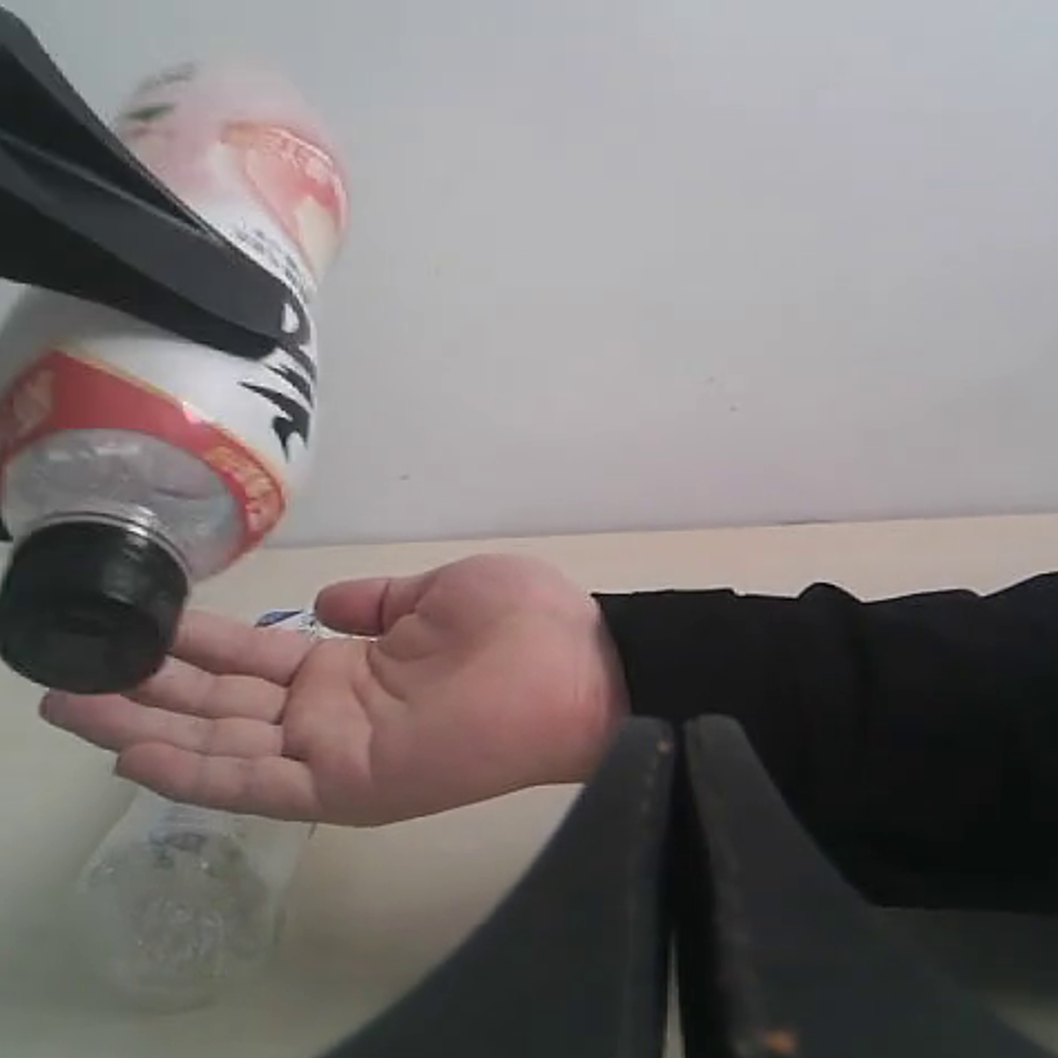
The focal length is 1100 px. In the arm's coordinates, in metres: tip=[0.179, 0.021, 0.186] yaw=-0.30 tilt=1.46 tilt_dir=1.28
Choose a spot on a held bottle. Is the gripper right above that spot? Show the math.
Held bottle: at (161, 380)
Going straight down, the gripper lands: below the picture
Offset right in the picture ≈ -0.086 m
Offset up in the picture ≈ 0.083 m
Picture right, in the arm's axes = (cos(yaw), sin(yaw)) = (cos(-0.30), sin(-0.30)) = (0.955, -0.296)
Picture up, in the arm's axes = (-sin(yaw), cos(yaw)) = (0.296, 0.955)
Move = offset right × picture right + offset up × picture up = -0.086 × (0.955, -0.296) + 0.083 × (0.296, 0.955) = (-0.058, 0.105) m
Goal = tip + move = (0.179, 0.021) + (-0.058, 0.105) = (0.121, 0.126) m
Length of the move = √((-0.058)² + 0.105²) = 0.120 m
Lined up (within 0.02 m)? 0.120 ≥ 0.02, so no
